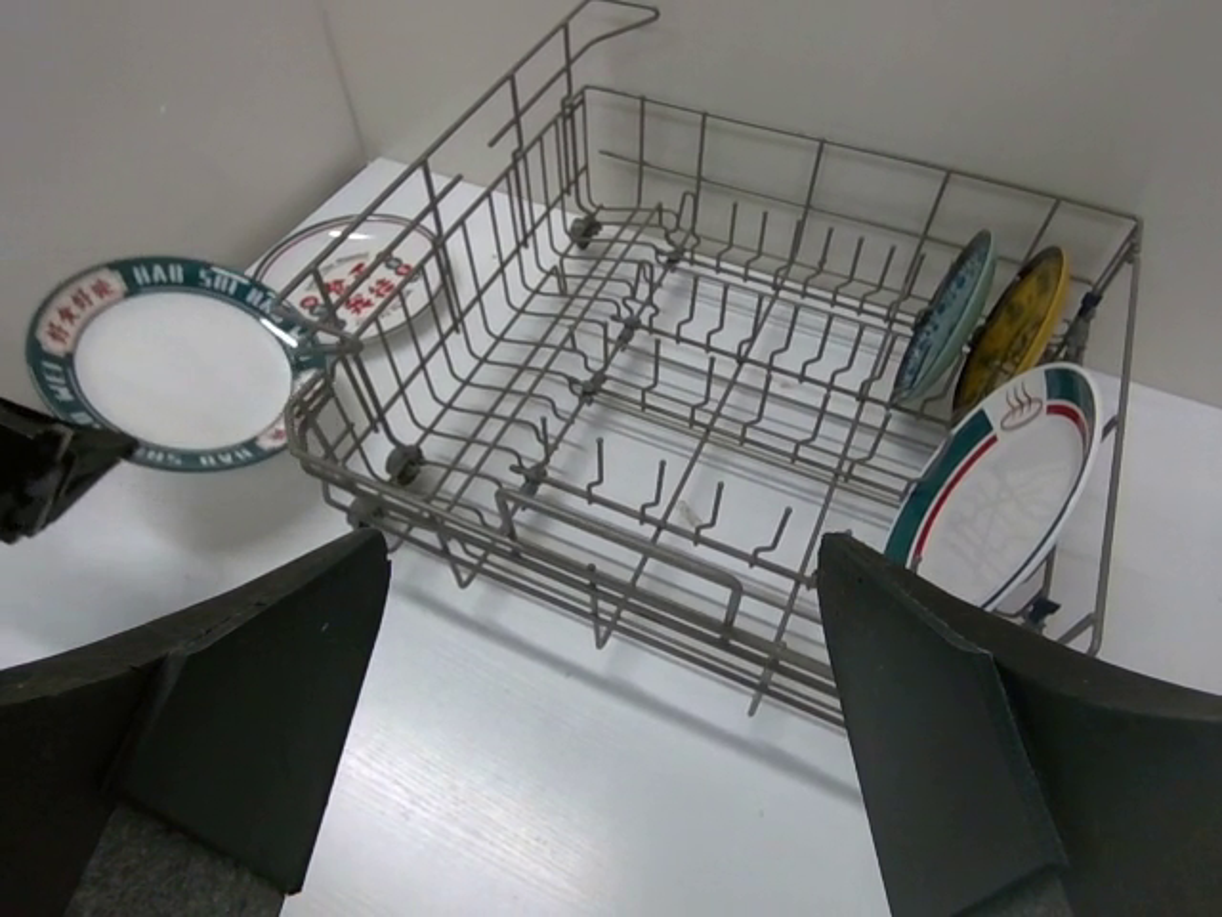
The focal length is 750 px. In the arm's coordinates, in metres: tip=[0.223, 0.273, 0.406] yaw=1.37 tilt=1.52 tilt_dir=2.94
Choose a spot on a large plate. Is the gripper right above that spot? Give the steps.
Large plate: pixel (986, 511)
Where the gripper would land: (646, 869)
Error right in the picture ≈ 0.224 m
Error up in the picture ≈ 0.189 m
Picture right, in the arm's axes = (cos(yaw), sin(yaw)) = (cos(1.37), sin(1.37)) = (0.199, 0.980)
Picture up, in the arm's axes = (-sin(yaw), cos(yaw)) = (-0.980, 0.199)
Move = error right · picture right + error up · picture up = 0.224 · (0.199, 0.980) + 0.189 · (-0.980, 0.199) = (-0.141, 0.257) m
Target = tip + move = (0.223, 0.273) + (-0.141, 0.257) = (0.082, 0.530) m
Distance to move = √((-0.141)² + 0.257²) = 0.293 m
Lined up (within 0.02 m)? 0.293 ≥ 0.02, so no
